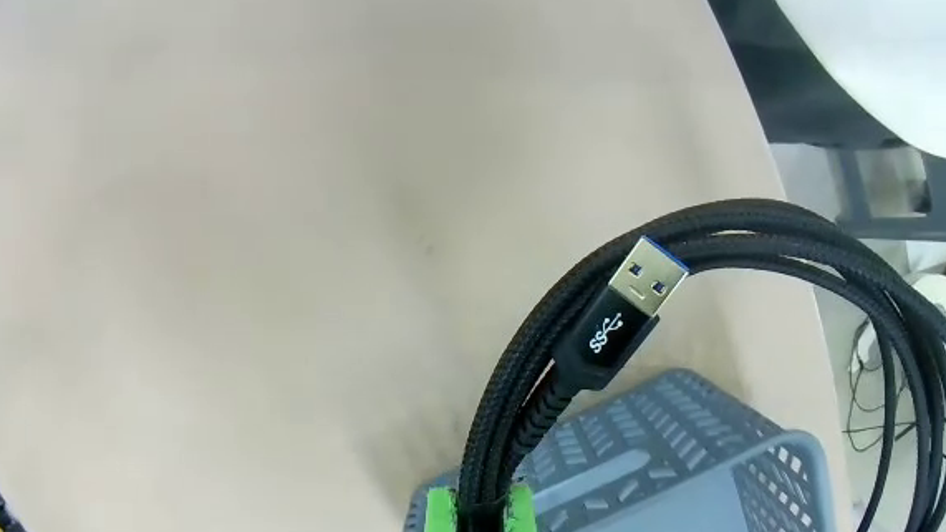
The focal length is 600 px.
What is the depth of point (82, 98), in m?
0.282
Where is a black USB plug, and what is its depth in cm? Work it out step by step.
Location: (620, 315)
Edge pixels: (567, 385), (669, 254)
Apparent size = sqrt((669 - 567)**2 + (385 - 254)**2) = 166 px
Real size ~ 3.3 cm
Distance = focal length * real size / apparent size = 600 * 3.3 / 166 = 11.9 cm
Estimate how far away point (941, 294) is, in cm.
113.1
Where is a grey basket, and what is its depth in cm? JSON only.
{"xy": [671, 461], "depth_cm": 25.3}
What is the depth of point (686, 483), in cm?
23.4
